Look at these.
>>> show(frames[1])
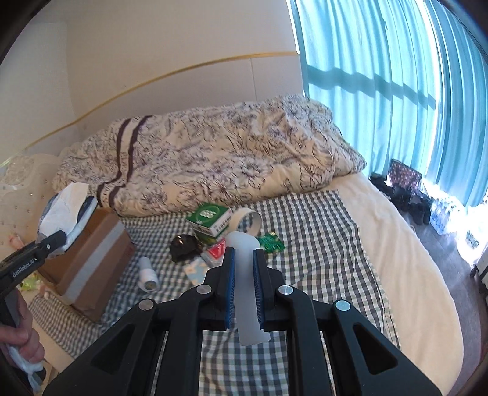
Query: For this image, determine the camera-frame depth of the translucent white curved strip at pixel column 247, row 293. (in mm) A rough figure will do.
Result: about 115 mm
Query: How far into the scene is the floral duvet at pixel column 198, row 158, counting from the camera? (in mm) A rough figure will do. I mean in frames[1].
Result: about 696 mm
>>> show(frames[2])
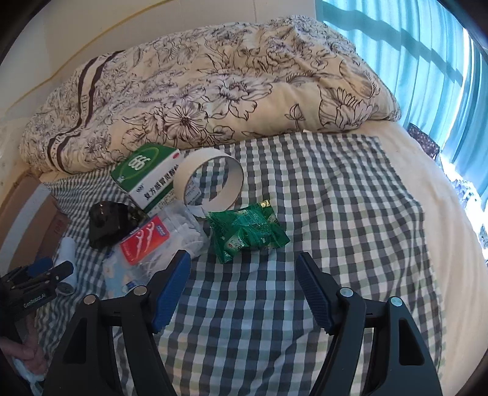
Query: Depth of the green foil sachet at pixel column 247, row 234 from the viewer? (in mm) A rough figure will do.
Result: about 175 mm
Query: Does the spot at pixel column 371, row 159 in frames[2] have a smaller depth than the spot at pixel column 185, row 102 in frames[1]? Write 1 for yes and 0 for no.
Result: 1
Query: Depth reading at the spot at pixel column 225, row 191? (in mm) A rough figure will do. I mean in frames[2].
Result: about 251 mm
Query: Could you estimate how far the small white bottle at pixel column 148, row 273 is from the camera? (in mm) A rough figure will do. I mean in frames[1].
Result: about 367 mm
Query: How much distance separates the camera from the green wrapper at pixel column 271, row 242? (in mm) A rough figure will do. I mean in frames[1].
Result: about 408 mm
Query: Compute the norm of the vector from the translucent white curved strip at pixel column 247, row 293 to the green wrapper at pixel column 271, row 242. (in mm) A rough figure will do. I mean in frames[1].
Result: about 300 mm
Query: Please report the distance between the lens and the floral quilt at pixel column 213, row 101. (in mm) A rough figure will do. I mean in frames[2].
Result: about 305 mm
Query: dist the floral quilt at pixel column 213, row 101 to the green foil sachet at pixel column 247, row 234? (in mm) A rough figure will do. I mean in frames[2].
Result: about 260 mm
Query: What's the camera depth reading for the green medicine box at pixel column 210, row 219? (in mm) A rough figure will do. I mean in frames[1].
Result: about 422 mm
